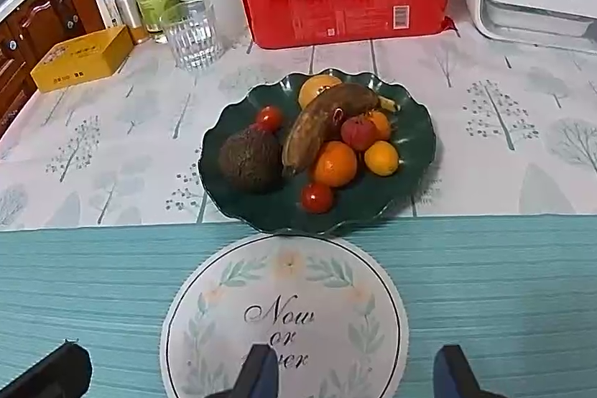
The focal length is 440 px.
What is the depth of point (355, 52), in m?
0.583
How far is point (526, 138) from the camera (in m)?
0.459
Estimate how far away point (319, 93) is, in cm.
44.6
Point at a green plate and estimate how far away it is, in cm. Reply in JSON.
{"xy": [275, 212], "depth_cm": 40.8}
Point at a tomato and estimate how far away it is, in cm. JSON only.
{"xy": [315, 196], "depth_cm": 39.4}
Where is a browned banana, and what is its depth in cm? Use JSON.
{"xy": [347, 98], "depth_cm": 41.5}
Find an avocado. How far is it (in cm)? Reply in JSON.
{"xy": [247, 157], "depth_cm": 38.5}
